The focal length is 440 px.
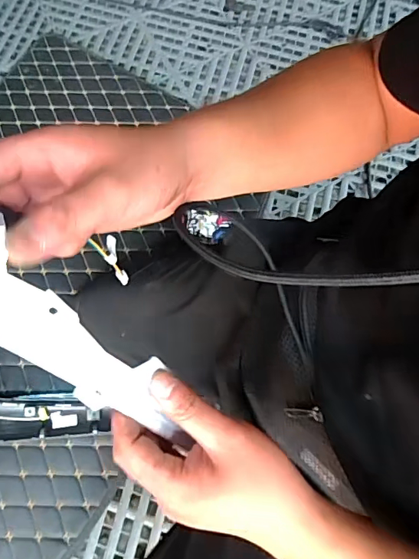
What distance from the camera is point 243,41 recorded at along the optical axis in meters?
1.02

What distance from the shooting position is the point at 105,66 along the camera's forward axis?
3.077 feet

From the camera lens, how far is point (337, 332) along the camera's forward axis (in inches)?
15.80

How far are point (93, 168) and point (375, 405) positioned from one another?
10.72 inches

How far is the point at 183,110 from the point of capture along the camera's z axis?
3.060 feet

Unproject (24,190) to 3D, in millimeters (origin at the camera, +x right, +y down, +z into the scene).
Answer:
(-112, -54, 244)

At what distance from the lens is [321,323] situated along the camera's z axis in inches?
16.51

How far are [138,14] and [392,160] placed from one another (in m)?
0.83

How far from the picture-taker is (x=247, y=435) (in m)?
0.32

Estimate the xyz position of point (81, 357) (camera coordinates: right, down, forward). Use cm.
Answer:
(-7.9, 4.4, 26.6)

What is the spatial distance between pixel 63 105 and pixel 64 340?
81.1 centimetres

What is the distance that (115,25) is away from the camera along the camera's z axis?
983 millimetres

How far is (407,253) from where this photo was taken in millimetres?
374

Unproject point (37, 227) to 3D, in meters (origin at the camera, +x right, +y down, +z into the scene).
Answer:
(-0.084, -0.026, 0.199)

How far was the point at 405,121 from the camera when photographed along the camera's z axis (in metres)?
0.38
